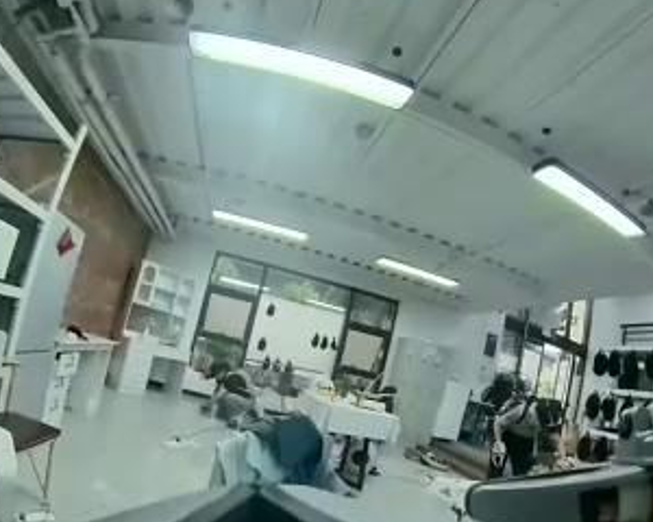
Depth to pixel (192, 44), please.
Approximately 152 cm.
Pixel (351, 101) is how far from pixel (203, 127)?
About 137 cm.
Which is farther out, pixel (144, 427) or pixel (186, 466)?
Pixel (144, 427) is further.
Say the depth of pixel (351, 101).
I'd estimate 235 cm.
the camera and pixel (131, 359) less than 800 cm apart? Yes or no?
yes
